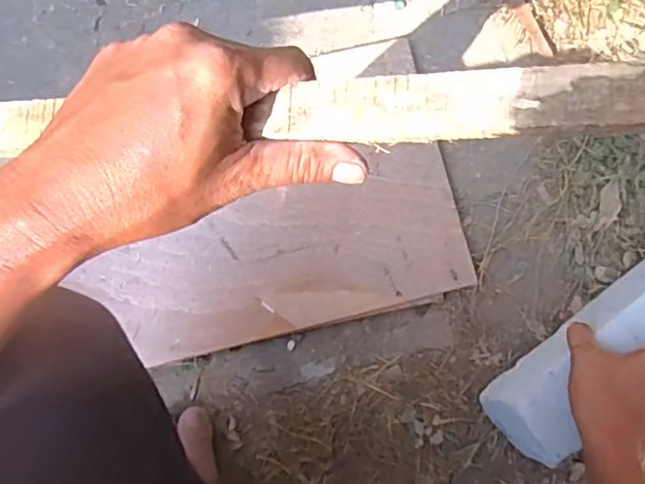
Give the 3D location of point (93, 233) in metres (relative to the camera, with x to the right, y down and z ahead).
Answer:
(-0.091, -0.005, 0.243)

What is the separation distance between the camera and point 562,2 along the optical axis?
67.6 centimetres

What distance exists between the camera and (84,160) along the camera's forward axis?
0.239 meters

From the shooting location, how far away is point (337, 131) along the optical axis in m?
0.267

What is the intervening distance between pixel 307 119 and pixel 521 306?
1.516 ft

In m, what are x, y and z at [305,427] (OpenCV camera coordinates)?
(-0.016, 0.190, 0.653)

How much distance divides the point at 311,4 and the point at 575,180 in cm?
38.3

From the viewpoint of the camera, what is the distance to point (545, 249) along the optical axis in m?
0.652

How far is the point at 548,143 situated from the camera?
651 millimetres

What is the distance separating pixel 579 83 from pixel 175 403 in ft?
1.792

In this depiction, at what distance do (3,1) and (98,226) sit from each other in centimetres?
62.9

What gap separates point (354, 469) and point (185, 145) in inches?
19.57

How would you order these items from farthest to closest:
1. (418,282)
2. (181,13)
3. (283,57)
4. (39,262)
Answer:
(181,13) > (418,282) > (283,57) > (39,262)

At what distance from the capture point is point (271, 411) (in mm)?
655

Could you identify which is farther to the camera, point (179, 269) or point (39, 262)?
point (179, 269)

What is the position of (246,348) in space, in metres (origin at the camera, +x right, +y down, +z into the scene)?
(-0.079, 0.111, 0.660)

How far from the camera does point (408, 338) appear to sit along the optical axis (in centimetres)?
65.4

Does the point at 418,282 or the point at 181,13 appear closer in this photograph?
the point at 418,282

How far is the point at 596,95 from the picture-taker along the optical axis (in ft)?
0.764

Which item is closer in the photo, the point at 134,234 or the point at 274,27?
the point at 134,234

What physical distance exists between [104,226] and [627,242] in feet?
1.928

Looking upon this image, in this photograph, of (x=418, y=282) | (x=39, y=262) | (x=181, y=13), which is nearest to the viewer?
(x=39, y=262)

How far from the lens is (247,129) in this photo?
0.892 ft
